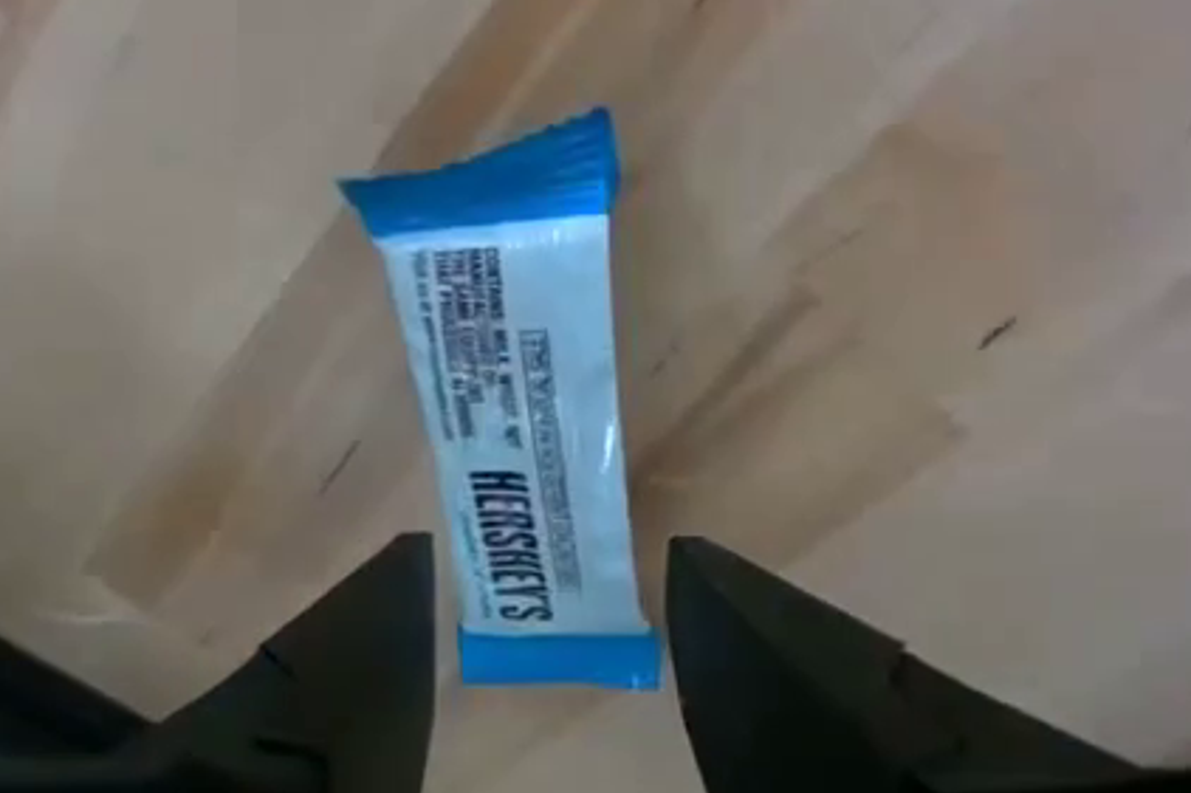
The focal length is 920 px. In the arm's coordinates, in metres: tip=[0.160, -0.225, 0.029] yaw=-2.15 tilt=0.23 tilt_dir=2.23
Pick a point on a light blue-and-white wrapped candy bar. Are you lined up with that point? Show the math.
Light blue-and-white wrapped candy bar: at (520, 407)
Where the gripper would land: (555, 477)
Offset right in the picture ≈ -0.005 m
Offset up in the picture ≈ 0.011 m
Picture right, in the arm's axes = (cos(yaw), sin(yaw)) = (cos(-2.15), sin(-2.15)) = (-0.547, -0.837)
Picture up, in the arm's axes = (-sin(yaw), cos(yaw)) = (0.837, -0.547)
Move = offset right × picture right + offset up × picture up = -0.005 × (-0.547, -0.837) + 0.011 × (0.837, -0.547) = (0.012, -0.002) m
Goal = tip + move = (0.160, -0.225) + (0.012, -0.002) = (0.172, -0.227) m
Length of the move = √(0.012² + (-0.002)²) = 0.012 m
Lined up (within 0.02 m)? 0.012 < 0.02, so yes
